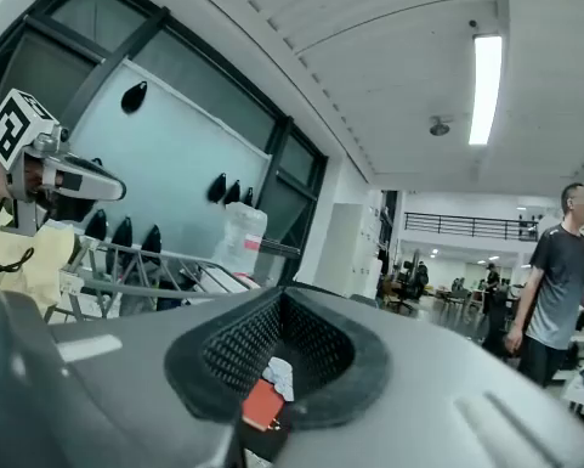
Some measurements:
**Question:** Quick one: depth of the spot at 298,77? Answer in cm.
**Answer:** 141.5cm

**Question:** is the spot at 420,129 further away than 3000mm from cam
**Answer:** no

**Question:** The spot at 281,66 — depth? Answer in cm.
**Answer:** 126.2cm

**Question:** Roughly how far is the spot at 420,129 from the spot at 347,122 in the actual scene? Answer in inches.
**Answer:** 37.2in

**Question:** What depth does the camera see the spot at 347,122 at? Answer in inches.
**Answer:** 82.0in

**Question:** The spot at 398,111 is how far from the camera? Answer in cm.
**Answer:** 163.7cm

